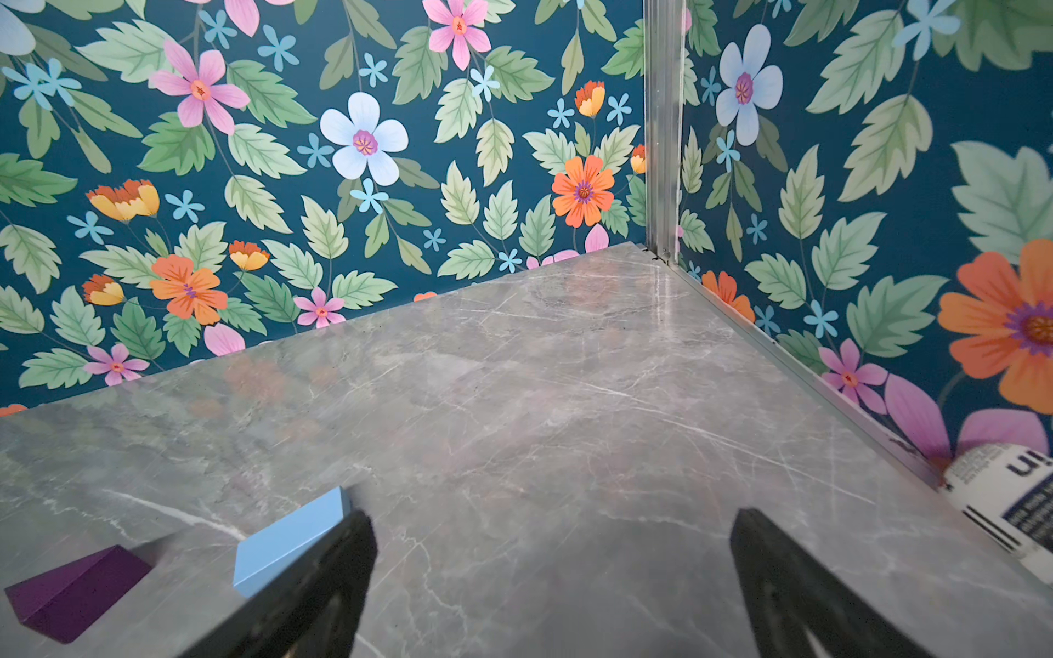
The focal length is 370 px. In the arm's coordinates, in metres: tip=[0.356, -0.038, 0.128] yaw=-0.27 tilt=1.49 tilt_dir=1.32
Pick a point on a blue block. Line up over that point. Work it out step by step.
Blue block: at (272, 549)
Going straight down, the gripper lands: below the picture
Offset right in the picture ≈ -0.184 m
Offset up in the picture ≈ 0.068 m
Picture right, in the arm's axes = (cos(yaw), sin(yaw)) = (cos(-0.27), sin(-0.27)) = (0.964, -0.267)
Picture up, in the arm's axes = (-sin(yaw), cos(yaw)) = (0.267, 0.964)
Move = offset right × picture right + offset up × picture up = -0.184 × (0.964, -0.267) + 0.068 × (0.267, 0.964) = (-0.159, 0.115) m
Goal = tip + move = (0.356, -0.038) + (-0.159, 0.115) = (0.197, 0.077) m
Distance to move = √((-0.159)² + 0.115²) = 0.196 m
Lined up before moving (within 0.02 m)? 0.196 ≥ 0.02, so no
